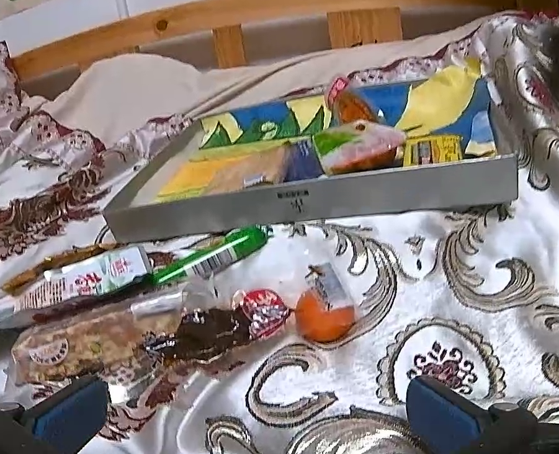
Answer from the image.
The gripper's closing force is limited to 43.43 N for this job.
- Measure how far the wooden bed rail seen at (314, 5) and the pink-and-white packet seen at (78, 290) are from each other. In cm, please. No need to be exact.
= 59
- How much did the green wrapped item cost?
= Can't tell from the photo.
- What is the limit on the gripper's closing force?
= The closing force is limited to 43.43 N.
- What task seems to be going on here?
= The gripper seems to be moving small packaged items between the bedspread and a shallow box.
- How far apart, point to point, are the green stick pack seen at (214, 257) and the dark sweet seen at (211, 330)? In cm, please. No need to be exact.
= 7
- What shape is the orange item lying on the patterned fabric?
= It is roundish, like a small ball.
